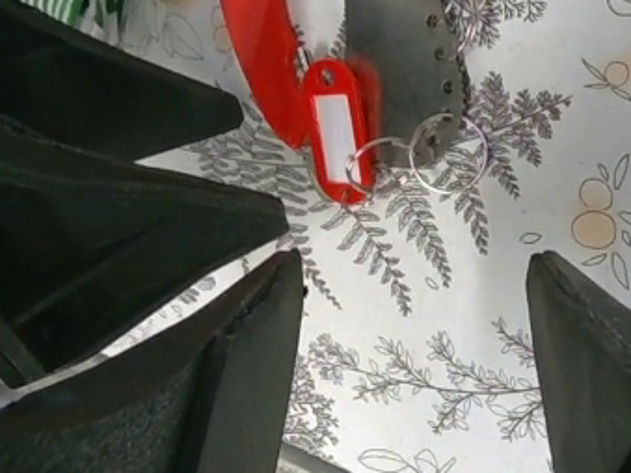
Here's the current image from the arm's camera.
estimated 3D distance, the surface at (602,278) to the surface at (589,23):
7.1 cm
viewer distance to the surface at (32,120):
24.7 cm
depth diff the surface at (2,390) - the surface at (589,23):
24.4 cm
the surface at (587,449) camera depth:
9.8 cm
